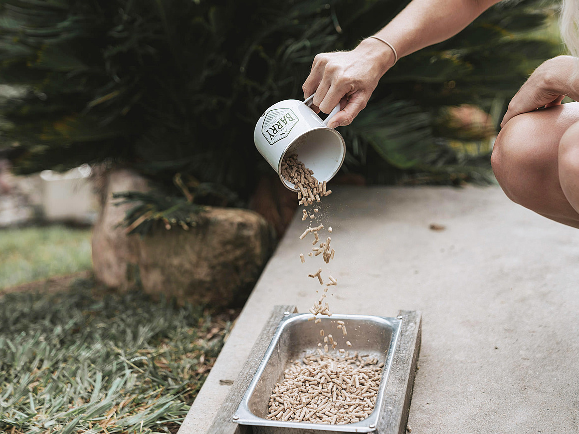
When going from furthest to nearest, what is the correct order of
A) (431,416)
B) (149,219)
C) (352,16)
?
(352,16), (149,219), (431,416)

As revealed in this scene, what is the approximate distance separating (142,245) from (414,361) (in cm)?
126

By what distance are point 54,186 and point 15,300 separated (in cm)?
312

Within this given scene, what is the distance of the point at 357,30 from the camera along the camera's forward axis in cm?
255

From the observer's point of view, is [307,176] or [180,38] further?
[180,38]

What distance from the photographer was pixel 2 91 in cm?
672

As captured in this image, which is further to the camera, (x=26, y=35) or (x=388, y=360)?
(x=26, y=35)

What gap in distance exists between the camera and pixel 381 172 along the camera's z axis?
286 centimetres

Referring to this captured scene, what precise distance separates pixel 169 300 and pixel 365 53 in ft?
4.39

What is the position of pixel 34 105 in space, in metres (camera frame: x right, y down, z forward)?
(-1.24, -0.54, 2.64)

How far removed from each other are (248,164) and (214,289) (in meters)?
0.76

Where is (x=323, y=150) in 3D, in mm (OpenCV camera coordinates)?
(90, -177, 1444)

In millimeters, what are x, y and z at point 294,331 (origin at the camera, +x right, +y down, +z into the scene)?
(14, 325, 1558)

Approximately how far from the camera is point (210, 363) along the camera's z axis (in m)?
1.74

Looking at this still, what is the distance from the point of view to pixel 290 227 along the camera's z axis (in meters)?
2.45

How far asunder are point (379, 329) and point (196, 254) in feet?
2.93

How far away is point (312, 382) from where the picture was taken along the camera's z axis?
1414 mm

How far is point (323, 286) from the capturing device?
6.61ft

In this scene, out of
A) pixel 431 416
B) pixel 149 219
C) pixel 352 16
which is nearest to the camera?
pixel 431 416

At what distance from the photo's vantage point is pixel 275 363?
1.45 meters

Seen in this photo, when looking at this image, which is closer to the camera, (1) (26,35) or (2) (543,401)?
(2) (543,401)

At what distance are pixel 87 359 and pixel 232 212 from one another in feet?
2.63

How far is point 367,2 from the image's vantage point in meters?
2.38
